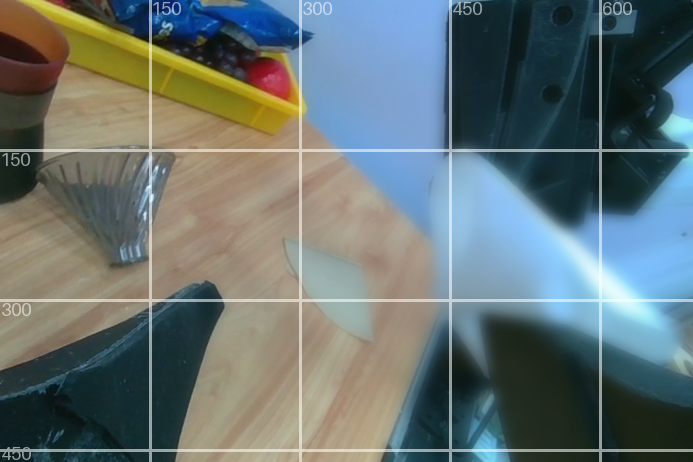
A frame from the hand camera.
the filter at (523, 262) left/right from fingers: right 1.8 inches
